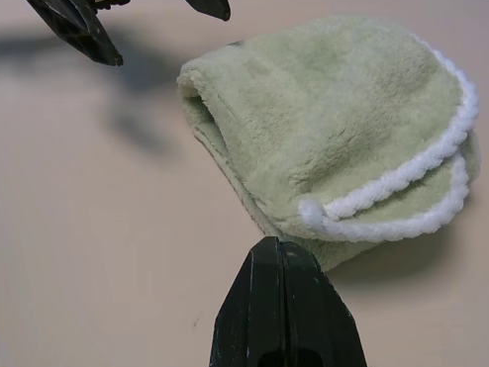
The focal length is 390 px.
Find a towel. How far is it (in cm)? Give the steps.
Position in the image: (335, 120)
Edges: (226, 176), (474, 86)
Size in pixels = √((474 - 226)² + (176 - 86)²) = 264 px
Physical size ≈ 13.6 cm
Distance from the camera = focal length × physical size / size in pixels = 390 × 13.6 / 264 = 20.1 cm
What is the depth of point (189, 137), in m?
0.25
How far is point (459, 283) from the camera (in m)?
0.19
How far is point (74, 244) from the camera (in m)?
0.20
